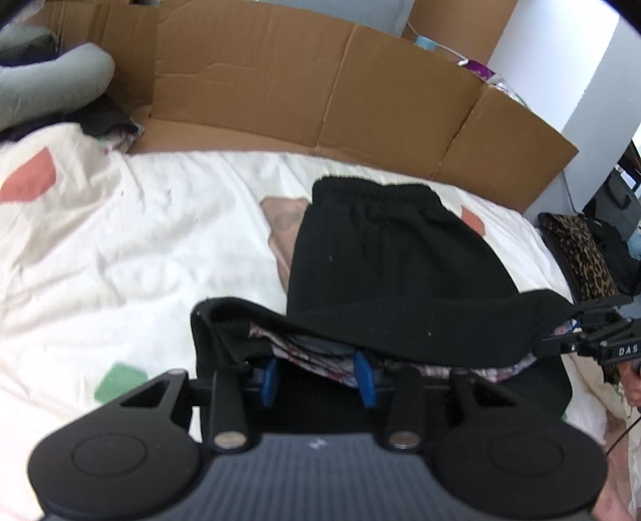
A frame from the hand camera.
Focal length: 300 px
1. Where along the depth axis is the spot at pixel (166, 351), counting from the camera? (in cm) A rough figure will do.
17 cm
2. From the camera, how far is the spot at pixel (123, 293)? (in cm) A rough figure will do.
18 cm
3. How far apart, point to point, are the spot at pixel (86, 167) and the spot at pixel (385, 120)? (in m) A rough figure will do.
0.40 m
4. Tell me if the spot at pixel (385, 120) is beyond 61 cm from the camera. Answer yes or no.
no
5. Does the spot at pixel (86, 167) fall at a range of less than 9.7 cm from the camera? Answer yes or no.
no
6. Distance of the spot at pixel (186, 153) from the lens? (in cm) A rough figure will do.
29 cm
